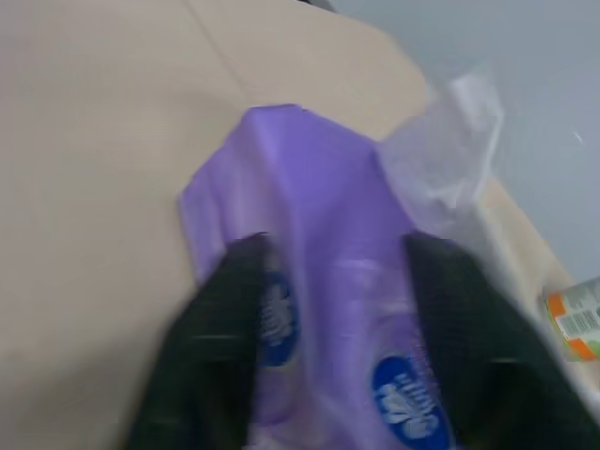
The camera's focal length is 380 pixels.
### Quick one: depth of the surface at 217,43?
Approximately 25.6 centimeters.

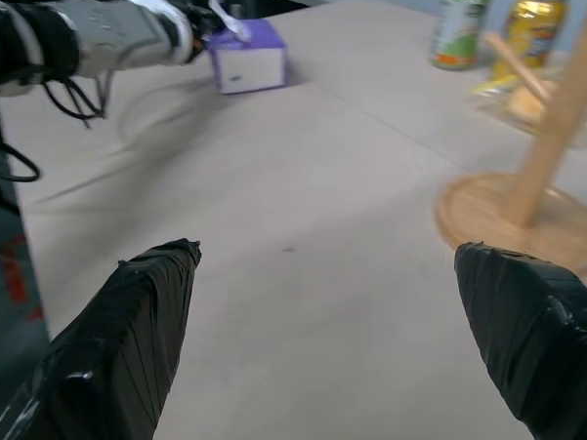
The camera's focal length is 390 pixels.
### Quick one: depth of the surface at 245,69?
Approximately 49.6 centimeters.

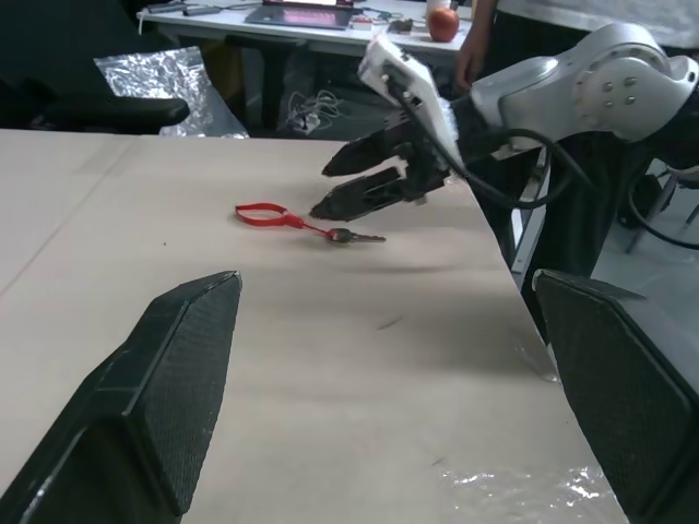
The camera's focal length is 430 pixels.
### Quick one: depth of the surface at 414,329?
Approximately 29.5 centimeters.

